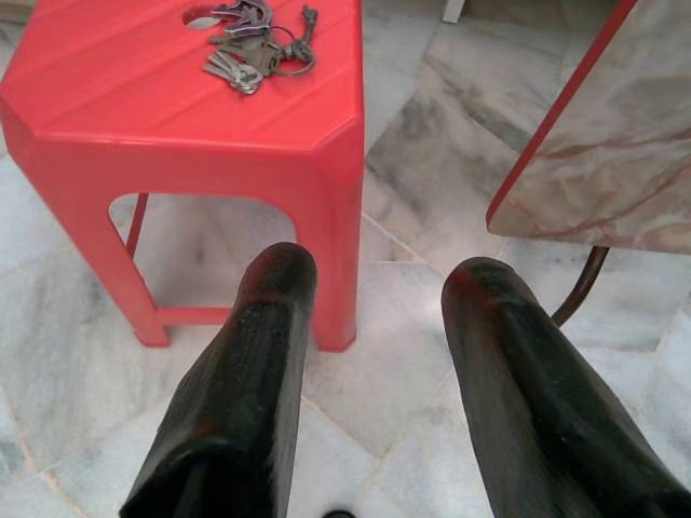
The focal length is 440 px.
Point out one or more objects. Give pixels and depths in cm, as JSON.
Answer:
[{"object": "keys", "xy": [255, 42], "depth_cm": 34.2}]

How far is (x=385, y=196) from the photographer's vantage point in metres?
0.856

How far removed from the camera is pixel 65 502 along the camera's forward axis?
0.594m

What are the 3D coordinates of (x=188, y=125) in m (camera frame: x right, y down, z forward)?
(-0.114, -0.092, 0.309)

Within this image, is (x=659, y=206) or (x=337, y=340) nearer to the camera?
(x=659, y=206)

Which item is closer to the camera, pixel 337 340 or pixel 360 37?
pixel 360 37

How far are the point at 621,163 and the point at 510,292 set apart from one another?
16.45 inches

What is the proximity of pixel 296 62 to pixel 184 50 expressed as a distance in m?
0.088

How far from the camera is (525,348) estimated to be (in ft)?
0.220

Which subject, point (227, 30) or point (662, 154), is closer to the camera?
point (227, 30)

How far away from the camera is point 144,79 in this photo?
0.326 meters

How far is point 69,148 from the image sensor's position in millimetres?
303

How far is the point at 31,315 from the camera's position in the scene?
0.692 m

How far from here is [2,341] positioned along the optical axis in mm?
672

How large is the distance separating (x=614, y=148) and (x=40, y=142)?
1.532ft

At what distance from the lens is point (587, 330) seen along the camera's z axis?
77.0cm

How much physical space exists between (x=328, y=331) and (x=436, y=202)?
37.4 cm

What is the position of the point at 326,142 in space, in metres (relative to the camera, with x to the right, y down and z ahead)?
(-0.017, -0.082, 0.319)
